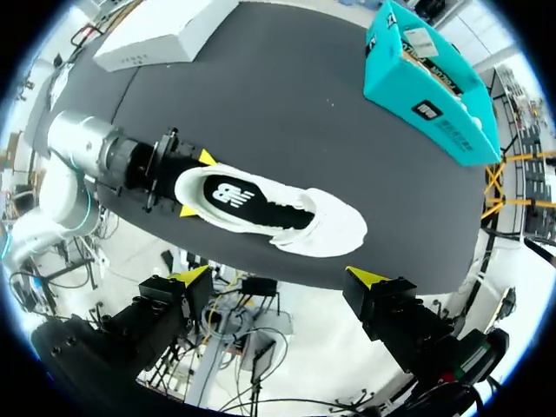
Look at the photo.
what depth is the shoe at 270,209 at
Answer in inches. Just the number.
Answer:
11
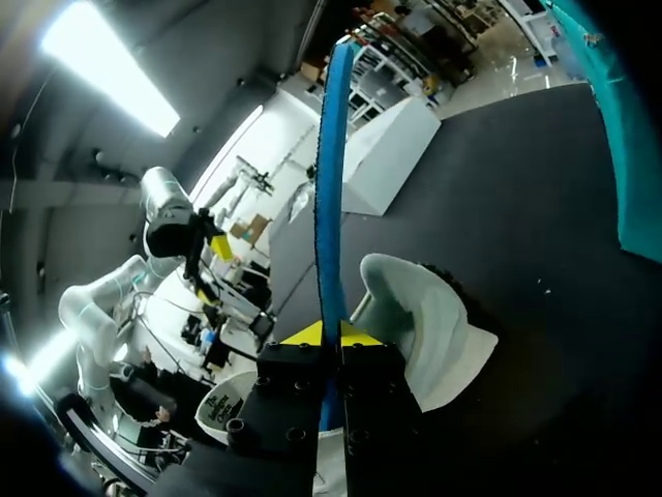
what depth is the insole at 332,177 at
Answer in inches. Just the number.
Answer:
3
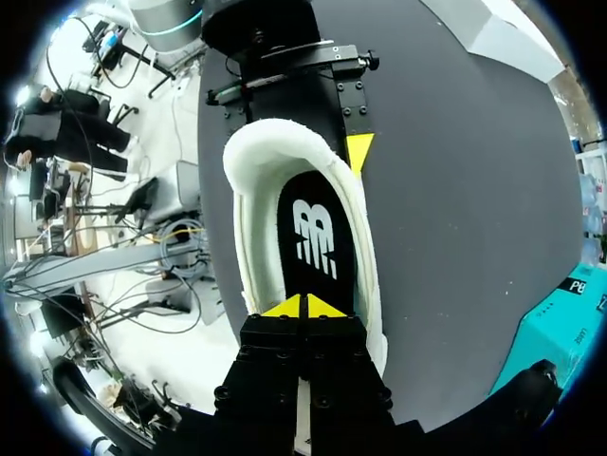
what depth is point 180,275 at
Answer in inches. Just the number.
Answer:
30
